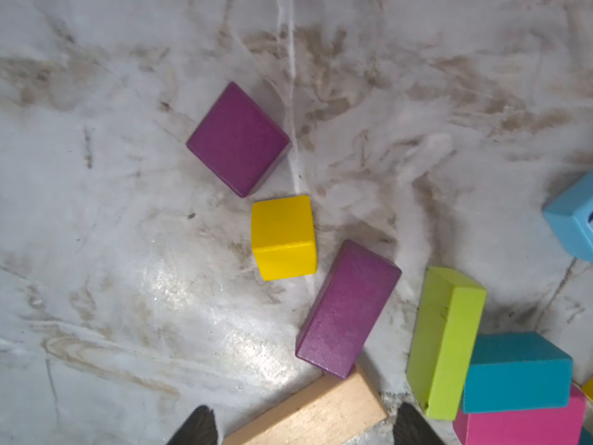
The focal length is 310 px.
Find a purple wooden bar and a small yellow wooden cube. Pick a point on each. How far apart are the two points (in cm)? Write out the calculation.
Purple wooden bar: pixel (348, 308), depth ≈ 14.9 cm
Small yellow wooden cube: pixel (284, 237), depth ≈ 14.0 cm
Offset across the image ≈ 4.3 cm
Depth offset = 14.9 - 14.0 = 0.9 cm
Total distance = √(offset across the image² + depth offset²) = √(4.3² + 0.9²) = 4.4 cm
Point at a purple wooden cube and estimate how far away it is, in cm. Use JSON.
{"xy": [237, 139], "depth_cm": 11.9}
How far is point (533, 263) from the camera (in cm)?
15.9
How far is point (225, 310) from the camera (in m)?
0.164
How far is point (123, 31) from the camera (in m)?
0.138
